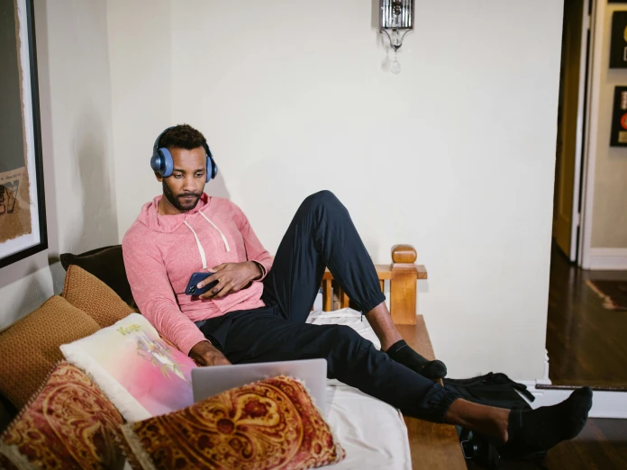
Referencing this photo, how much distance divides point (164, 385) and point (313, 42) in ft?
5.16

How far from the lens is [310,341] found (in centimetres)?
186

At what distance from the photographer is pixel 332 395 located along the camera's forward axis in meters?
1.78

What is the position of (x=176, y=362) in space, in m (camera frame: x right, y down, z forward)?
(-0.35, 0.33, 1.66)

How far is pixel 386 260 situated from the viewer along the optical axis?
108 inches

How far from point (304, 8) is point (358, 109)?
1.47 feet

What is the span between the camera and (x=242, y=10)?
256 centimetres

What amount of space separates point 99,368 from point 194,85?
148 cm

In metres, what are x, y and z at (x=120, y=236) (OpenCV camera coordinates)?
(-0.82, 0.01, 2.74)

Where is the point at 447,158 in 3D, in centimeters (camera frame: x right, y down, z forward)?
(54, -31, 262)

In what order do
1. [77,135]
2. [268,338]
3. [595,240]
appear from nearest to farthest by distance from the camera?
[268,338] → [77,135] → [595,240]

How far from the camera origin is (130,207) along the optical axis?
270 centimetres

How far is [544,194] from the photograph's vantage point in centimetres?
262

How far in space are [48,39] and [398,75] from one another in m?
1.29

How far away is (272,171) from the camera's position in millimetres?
2673

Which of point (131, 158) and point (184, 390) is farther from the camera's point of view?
point (131, 158)

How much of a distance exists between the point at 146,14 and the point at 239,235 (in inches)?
39.6

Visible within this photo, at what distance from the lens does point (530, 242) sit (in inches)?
105

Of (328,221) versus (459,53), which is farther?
(459,53)

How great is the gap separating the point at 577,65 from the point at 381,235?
292cm

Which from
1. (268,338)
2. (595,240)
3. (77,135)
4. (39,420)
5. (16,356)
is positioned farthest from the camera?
(595,240)

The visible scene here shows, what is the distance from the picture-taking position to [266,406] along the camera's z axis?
4.42 feet

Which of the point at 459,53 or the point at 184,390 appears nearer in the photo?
the point at 184,390
